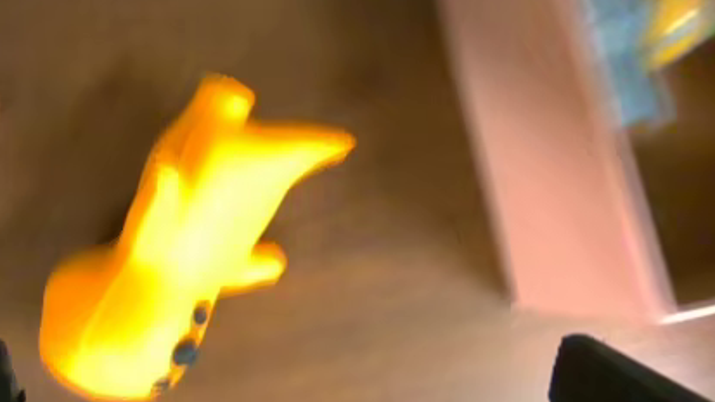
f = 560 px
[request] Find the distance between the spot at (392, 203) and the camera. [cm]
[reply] 30 cm
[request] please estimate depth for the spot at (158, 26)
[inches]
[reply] 11 in
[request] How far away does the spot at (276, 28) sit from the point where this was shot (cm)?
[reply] 30 cm
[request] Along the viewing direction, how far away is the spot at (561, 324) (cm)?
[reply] 32 cm
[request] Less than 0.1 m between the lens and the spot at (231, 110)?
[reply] no
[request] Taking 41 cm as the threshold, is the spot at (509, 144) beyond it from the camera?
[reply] no
